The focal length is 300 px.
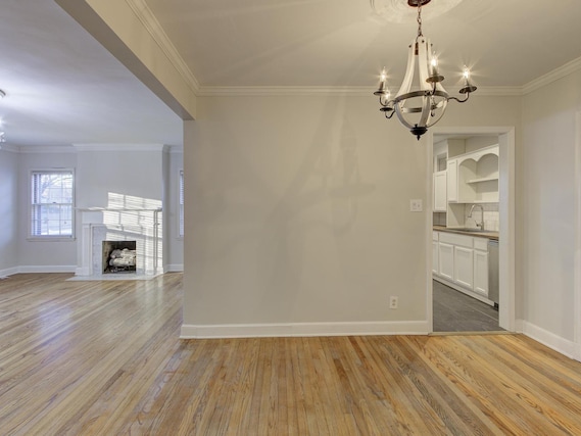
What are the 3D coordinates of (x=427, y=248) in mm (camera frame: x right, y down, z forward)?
(1374, 309, 2980)

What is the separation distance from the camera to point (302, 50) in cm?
227

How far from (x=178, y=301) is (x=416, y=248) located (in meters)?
3.22

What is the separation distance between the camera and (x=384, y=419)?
1.80 meters

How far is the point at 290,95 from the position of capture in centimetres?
297

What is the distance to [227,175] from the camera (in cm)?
297

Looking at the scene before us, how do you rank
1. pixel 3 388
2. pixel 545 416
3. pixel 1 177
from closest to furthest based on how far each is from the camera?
pixel 545 416, pixel 3 388, pixel 1 177

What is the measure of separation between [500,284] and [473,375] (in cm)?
126

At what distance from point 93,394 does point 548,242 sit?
3.93m

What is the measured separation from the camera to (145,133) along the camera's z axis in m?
5.08

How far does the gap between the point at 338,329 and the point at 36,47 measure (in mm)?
3555

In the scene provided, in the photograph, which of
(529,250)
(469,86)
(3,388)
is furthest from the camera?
(529,250)

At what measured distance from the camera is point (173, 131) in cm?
496

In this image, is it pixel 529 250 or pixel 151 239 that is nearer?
pixel 529 250

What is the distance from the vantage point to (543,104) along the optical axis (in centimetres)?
276

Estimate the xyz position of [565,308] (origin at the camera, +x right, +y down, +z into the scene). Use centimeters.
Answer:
(240, 79, 258)

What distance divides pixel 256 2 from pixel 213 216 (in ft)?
6.01

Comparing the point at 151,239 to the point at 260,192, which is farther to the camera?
the point at 151,239

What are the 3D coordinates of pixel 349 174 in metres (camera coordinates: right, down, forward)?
(0.59, -0.44, 2.98)

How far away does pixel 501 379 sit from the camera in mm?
2206

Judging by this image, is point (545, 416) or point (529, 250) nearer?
point (545, 416)

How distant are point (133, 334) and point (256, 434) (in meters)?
2.01

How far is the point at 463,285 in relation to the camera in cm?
433
